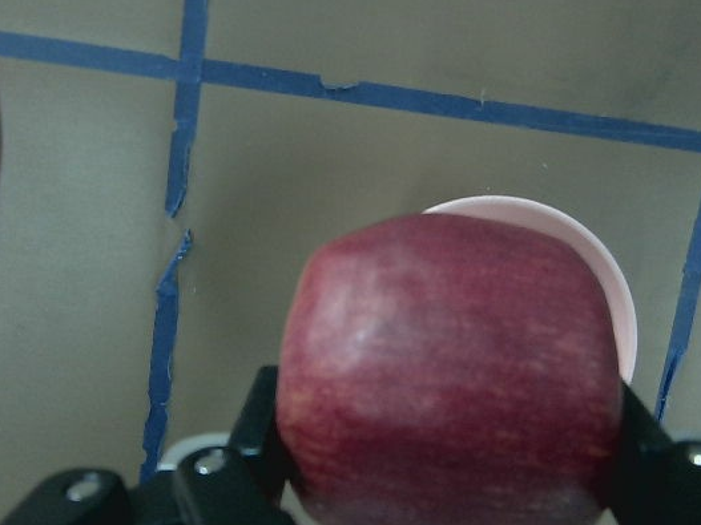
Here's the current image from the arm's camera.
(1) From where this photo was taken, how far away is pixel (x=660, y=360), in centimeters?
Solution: Approx. 29.8 centimeters.
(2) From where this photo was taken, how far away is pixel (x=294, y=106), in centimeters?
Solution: Approx. 26.7 centimeters.
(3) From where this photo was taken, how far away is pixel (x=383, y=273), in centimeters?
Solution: Approx. 12.8 centimeters.
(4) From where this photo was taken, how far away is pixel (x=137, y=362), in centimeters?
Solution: Approx. 28.3 centimeters.
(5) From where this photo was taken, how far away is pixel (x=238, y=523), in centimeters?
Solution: Approx. 8.8 centimeters.
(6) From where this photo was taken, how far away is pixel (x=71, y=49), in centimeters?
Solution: Approx. 25.7 centimeters.
